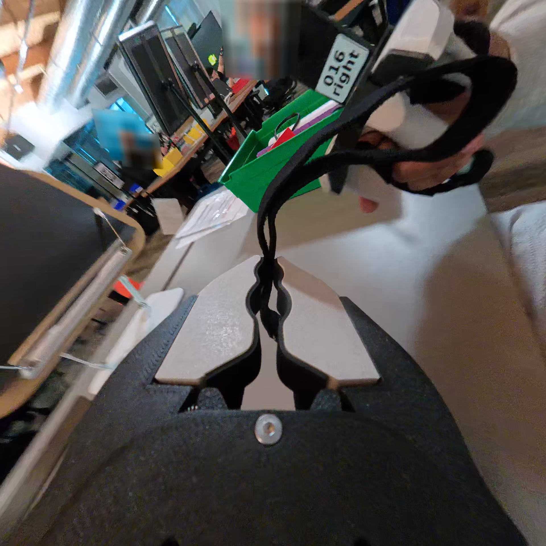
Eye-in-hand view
* **the black strap seen at <298, 174> vs pixel <386, 124> farther:** pixel <386, 124>
* **pixel <455, 203> compared to pixel <505, 299>, nearer:** pixel <505, 299>
* **the black strap seen at <298, 174> / the pale table seen at <369, 266> distance:** 7 in
* **sensor-to-pale table seen at <369, 266> distance:** 10 in
